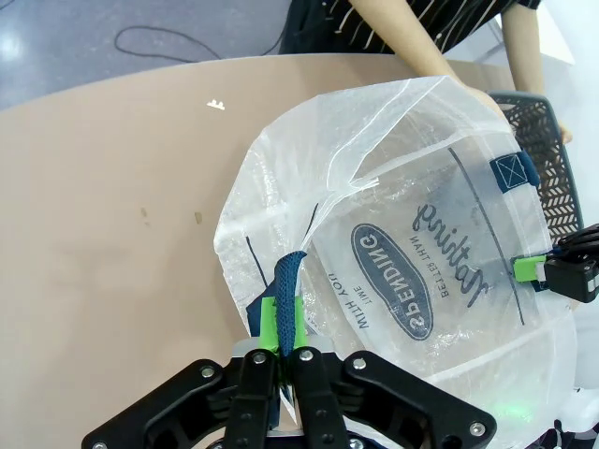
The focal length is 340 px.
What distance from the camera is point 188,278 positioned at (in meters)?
0.344

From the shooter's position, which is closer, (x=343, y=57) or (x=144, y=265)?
(x=144, y=265)

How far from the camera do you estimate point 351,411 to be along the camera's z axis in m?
0.107

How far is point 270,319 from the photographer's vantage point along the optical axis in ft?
0.432

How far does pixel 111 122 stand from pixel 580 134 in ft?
4.722

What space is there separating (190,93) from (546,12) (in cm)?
136.2

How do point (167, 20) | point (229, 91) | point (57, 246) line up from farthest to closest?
point (167, 20), point (229, 91), point (57, 246)

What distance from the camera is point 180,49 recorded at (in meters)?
1.242

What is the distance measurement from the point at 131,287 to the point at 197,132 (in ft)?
0.618

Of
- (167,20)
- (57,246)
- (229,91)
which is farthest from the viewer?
(167,20)

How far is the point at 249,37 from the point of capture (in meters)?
1.352

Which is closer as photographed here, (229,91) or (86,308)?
(86,308)

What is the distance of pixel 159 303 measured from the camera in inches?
13.01

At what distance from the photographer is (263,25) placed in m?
1.385

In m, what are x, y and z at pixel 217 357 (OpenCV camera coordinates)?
(-0.097, 0.126, 0.345)

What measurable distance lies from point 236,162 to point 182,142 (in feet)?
0.217

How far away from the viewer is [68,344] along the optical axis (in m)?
0.288

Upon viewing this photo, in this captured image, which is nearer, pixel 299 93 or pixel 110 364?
pixel 110 364

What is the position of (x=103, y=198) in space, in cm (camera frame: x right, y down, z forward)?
(-21.9, -4.7, 31.9)

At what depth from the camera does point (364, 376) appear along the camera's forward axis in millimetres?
101

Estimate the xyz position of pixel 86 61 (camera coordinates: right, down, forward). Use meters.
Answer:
(-0.954, -0.785, 1.099)

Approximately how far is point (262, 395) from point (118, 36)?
1657 millimetres

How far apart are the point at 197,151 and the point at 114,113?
113mm
